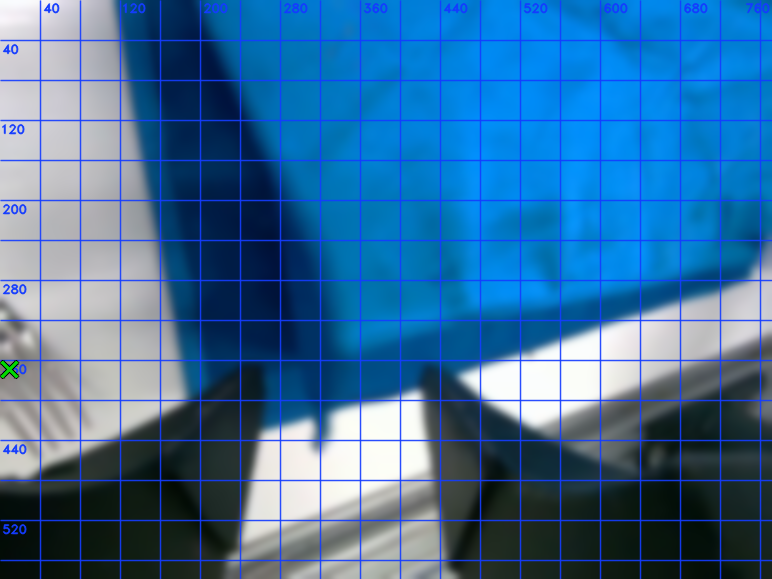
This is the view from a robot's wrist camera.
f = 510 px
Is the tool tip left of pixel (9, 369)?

no

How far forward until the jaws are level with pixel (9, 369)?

1.6 cm

